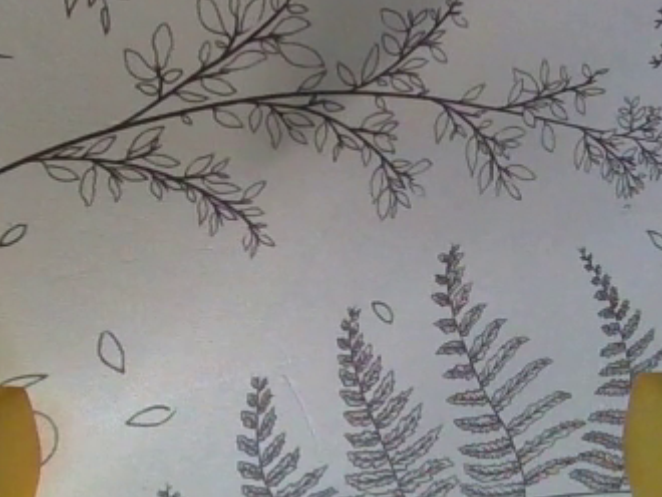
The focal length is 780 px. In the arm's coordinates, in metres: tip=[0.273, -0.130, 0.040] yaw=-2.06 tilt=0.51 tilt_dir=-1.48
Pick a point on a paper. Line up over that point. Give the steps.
Paper: pixel (315, 63)
Going straight down, the gripper lands at: (253, 333)
Gap right in the image ~ 0.010 m
Gap up in the image ~ 0.041 m
Image right, in the arm's axes = (cos(yaw), sin(yaw)) = (cos(-2.06), sin(-2.06)) = (-0.470, -0.883)
Image up, in the arm's axes = (-sin(yaw), cos(yaw)) = (0.883, -0.470)
Move = gap right * image right + gap up * image up = 0.010 * (-0.470, -0.883) + 0.041 * (0.883, -0.470) = (0.032, -0.028) m
Target = tip + move = (0.273, -0.130) + (0.032, -0.028) = (0.305, -0.158) m
Length of the move = sqrt(0.032**2 + (-0.028)**2) = 0.043 m
Lined up already (within 0.02 m)? 0.043 >= 0.02, so no
